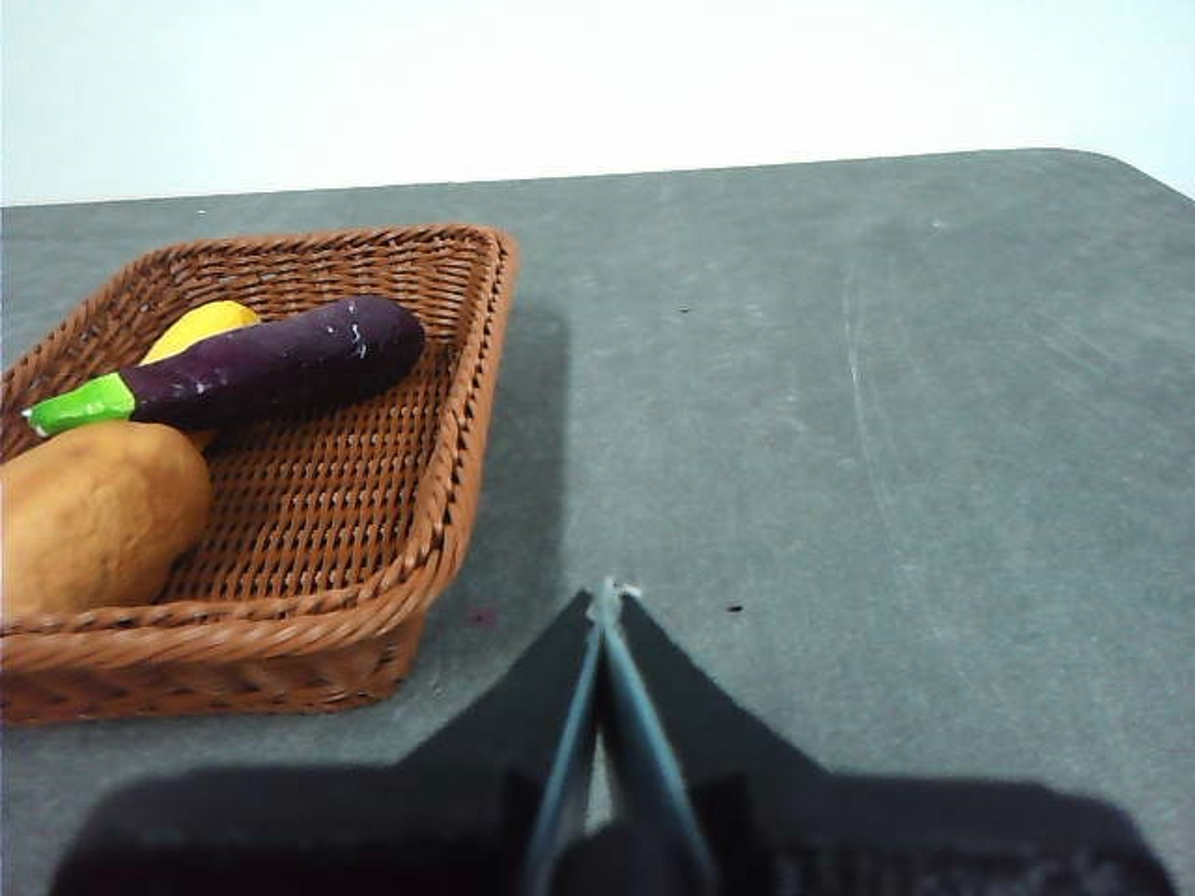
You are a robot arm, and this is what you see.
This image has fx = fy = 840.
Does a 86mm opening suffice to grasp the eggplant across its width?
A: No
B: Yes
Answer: B
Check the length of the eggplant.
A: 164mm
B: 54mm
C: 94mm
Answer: A
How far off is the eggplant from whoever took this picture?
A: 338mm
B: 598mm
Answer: A
